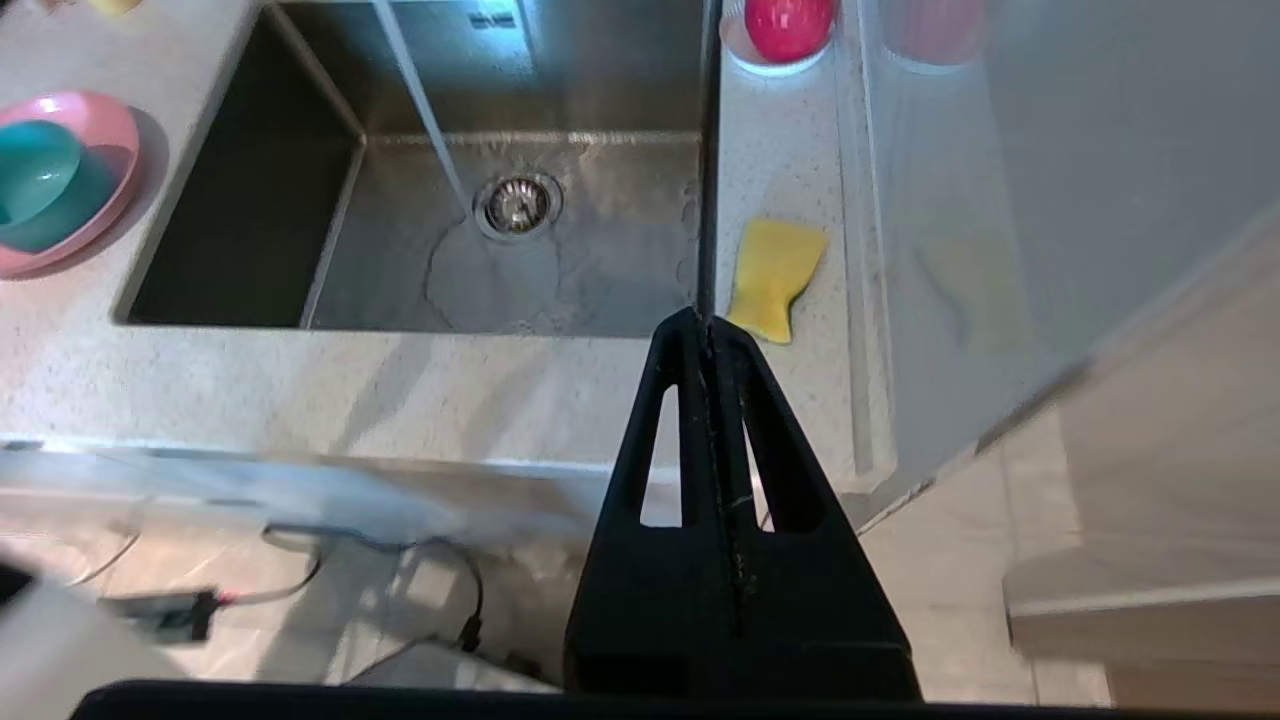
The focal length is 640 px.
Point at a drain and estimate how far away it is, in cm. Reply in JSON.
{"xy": [517, 201], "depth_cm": 81.5}
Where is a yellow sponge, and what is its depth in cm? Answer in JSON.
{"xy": [780, 251], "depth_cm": 49.7}
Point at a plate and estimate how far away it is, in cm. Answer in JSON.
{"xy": [91, 113], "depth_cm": 59.5}
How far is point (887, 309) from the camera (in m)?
0.44
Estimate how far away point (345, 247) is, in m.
0.81
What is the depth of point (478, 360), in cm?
49.3
